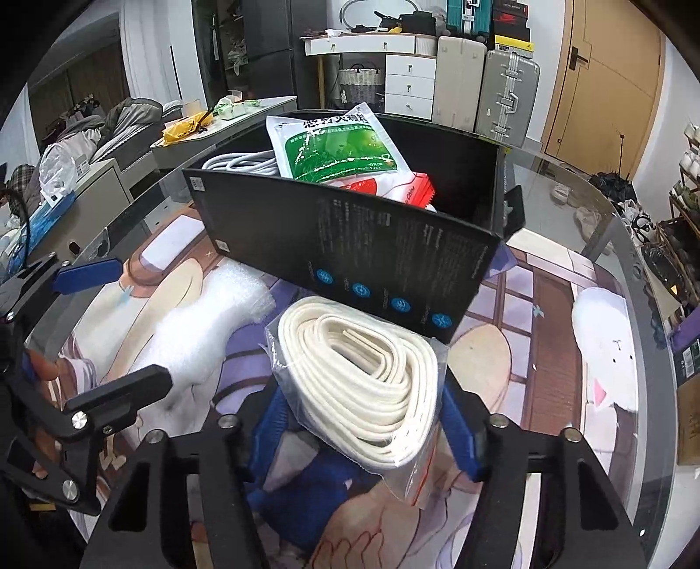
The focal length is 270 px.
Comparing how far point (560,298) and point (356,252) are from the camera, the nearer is point (356,252).
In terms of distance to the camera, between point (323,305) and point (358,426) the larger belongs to point (323,305).
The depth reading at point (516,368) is 130 mm.
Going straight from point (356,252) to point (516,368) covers 107 mm.
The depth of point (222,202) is 131 mm.
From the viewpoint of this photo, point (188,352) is 110 mm away.
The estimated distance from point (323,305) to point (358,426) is 62 mm.
